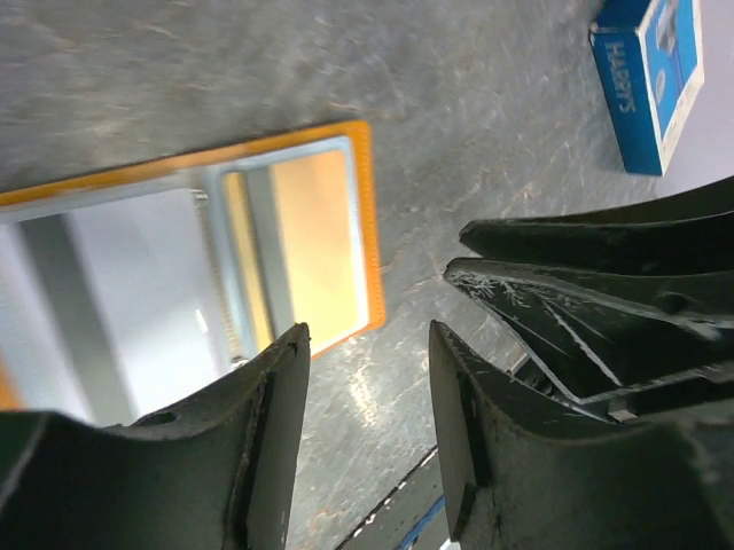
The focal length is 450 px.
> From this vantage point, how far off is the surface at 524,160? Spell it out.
thirty-one centimetres
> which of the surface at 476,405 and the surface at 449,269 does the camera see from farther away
the surface at 449,269
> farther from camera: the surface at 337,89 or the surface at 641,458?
the surface at 337,89
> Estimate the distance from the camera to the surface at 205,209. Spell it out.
sixteen centimetres
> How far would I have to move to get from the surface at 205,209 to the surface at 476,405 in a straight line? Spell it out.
twelve centimetres
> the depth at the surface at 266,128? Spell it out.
seventeen centimetres
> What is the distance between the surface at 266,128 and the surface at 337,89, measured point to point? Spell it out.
four centimetres
